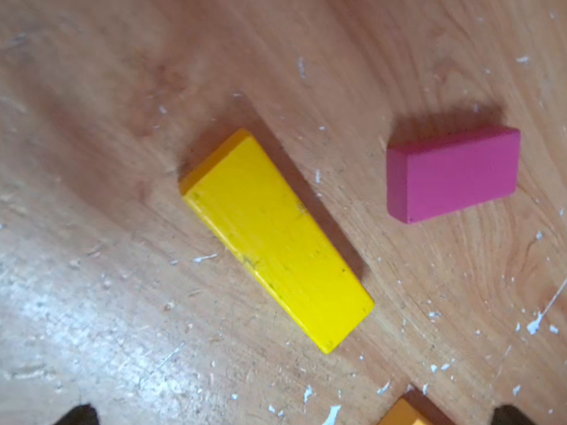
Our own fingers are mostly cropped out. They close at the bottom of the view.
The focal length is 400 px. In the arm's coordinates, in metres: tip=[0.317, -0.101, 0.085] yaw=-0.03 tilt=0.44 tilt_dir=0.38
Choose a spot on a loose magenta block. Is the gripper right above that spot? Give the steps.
Loose magenta block: pixel (450, 172)
Where the gripper would land: (221, 287)
Offset right in the image: about 0.094 m
Offset up in the image: about 0.039 m
Image right, in the arm's axes = (cos(yaw), sin(yaw)) = (cos(-0.03), sin(-0.03)) = (1.000, -0.030)
Image up, in the arm's axes = (-sin(yaw), cos(yaw)) = (0.030, 1.000)
Move = offset right * image right + offset up * image up = 0.094 * (1.000, -0.030) + 0.039 * (0.030, 1.000) = (0.095, 0.036) m
Target = tip + move = (0.317, -0.101) + (0.095, 0.036) = (0.412, -0.065) m
Length of the move = sqrt(0.095^2 + 0.036^2) = 0.102 m
Lined up (within 0.02 m)? 0.102 >= 0.02, so no
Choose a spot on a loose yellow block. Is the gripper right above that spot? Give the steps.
Loose yellow block: pixel (277, 241)
Where the gripper would land: (221, 287)
Offset right in the image: about 0.018 m
Offset up in the image: about 0.022 m
Image right, in the arm's axes = (cos(yaw), sin(yaw)) = (cos(-0.03), sin(-0.03)) = (1.000, -0.030)
Image up, in the arm's axes = (-sin(yaw), cos(yaw)) = (0.030, 1.000)
Move = offset right * image right + offset up * image up = 0.018 * (1.000, -0.030) + 0.022 * (0.030, 1.000) = (0.019, 0.021) m
Target = tip + move = (0.317, -0.101) + (0.019, 0.021) = (0.336, -0.080) m
Length of the move = sqrt(0.019^2 + 0.021^2) = 0.028 m
Lined up (within 0.02 m)? 0.028 >= 0.02, so no
